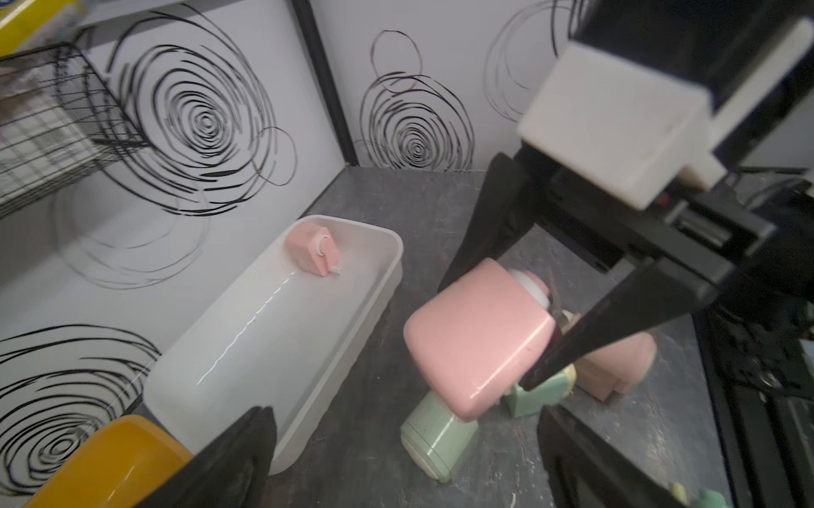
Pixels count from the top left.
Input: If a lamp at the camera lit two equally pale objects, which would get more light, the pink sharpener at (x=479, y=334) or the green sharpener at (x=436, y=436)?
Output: the pink sharpener
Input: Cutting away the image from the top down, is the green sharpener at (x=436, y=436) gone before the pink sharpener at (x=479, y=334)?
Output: no
